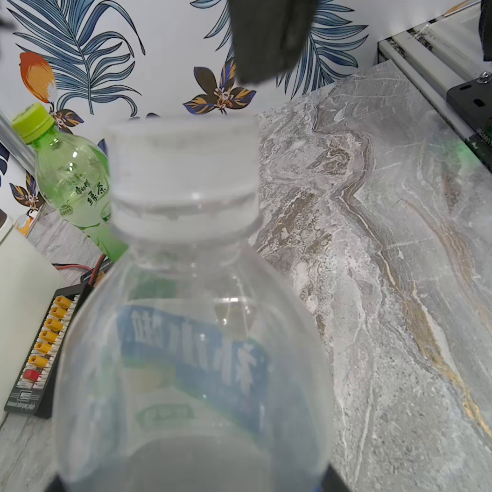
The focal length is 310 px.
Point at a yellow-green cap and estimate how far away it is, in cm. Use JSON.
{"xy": [31, 121], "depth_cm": 24.8}
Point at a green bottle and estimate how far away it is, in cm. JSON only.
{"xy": [70, 184], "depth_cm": 26.9}
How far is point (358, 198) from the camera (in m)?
0.344
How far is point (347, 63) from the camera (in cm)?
55.1
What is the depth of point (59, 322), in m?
0.379
